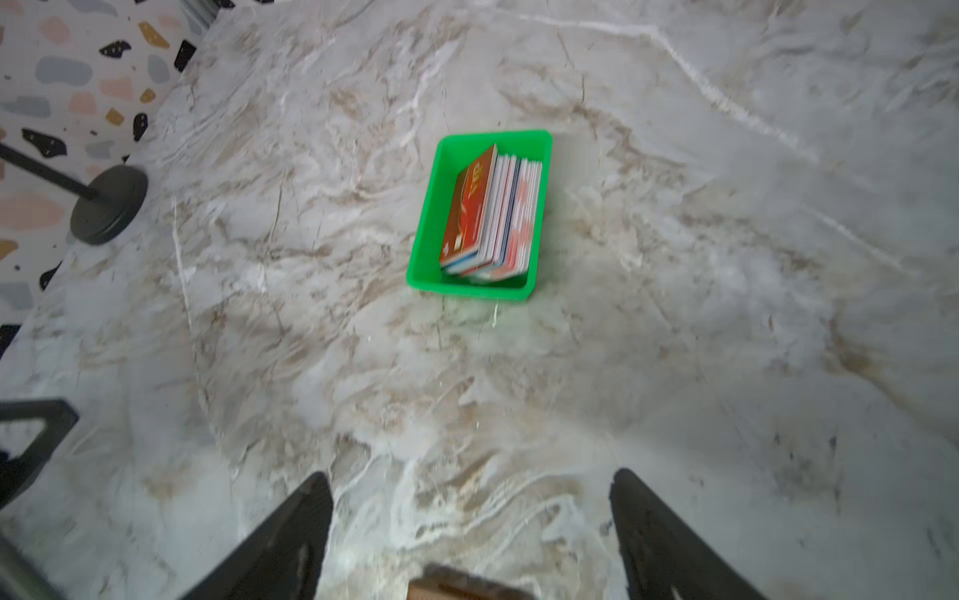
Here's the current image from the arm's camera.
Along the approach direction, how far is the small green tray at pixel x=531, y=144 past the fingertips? Roughly 22.4 centimeters ahead of the tips.
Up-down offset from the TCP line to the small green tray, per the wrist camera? Just 7.0 centimeters up.
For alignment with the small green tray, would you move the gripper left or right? Right, judging by the image.
